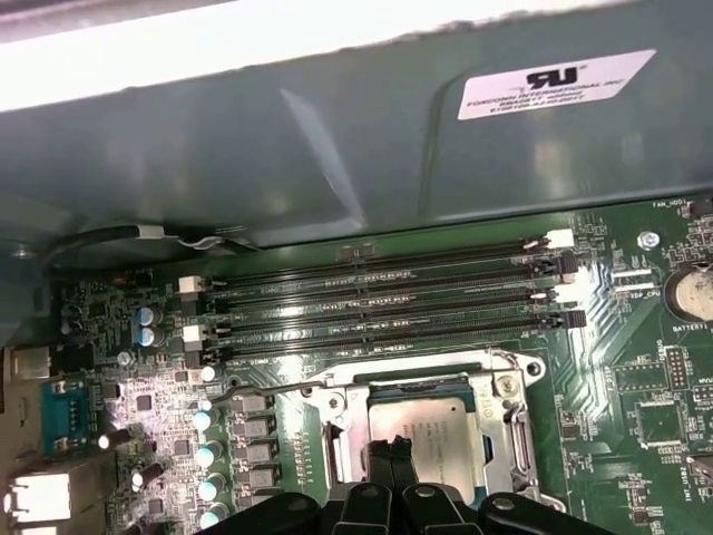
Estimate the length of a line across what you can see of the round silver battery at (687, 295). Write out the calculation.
Real span: about 2.2 cm
Edge pixels: (687, 263), (687, 320)
Apparent span = 320 - 263 = 57 px
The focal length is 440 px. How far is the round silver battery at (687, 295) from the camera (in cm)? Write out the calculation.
Distance = focal length * real span / apparent span = 440 * 2.2 / 57 = 17.0 cm
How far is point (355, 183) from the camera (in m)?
0.124
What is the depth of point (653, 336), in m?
0.174
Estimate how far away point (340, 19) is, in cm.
4.2
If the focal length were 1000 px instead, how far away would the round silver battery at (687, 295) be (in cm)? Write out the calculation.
Distance = focal length * real span / apparent span = 1000 * 2.2 / 57 = 38.6 cm
